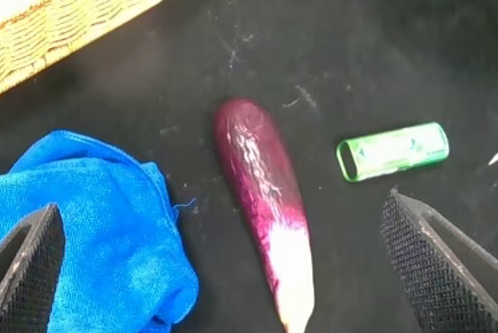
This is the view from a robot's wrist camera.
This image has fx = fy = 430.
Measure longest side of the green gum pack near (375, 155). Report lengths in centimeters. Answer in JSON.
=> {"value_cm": 8.5}
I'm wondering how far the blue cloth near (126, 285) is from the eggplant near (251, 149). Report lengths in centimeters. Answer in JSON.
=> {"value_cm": 12.0}
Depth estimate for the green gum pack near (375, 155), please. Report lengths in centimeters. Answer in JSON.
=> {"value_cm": 31.9}
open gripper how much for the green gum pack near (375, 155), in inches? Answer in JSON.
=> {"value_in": 1.1}
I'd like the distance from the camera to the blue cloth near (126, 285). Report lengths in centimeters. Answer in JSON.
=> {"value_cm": 23.5}
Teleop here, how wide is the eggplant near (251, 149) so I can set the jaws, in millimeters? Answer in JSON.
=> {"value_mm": 35}
